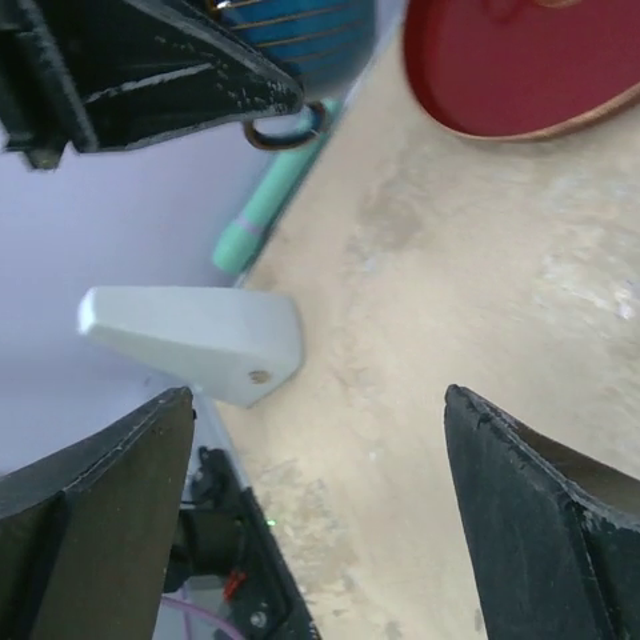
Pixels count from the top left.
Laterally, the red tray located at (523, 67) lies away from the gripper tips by 16.0 cm right.
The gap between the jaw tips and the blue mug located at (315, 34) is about 14.9 cm.
